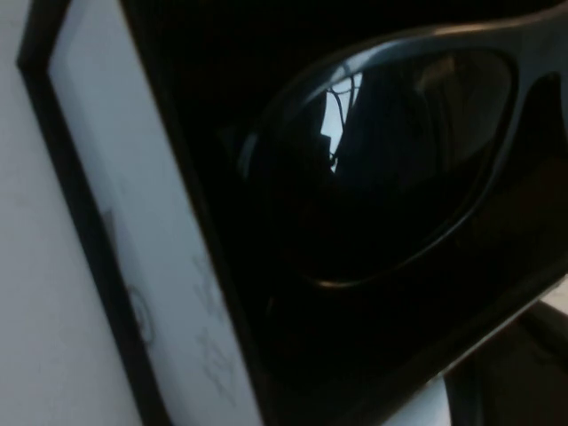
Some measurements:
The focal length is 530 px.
point (557, 376) camera distance - 0.08 m.
point (544, 338) z-depth - 0.09 m.
point (557, 376) to point (531, 390) dist - 0.01 m.
point (532, 378) range from camera - 0.08 m.
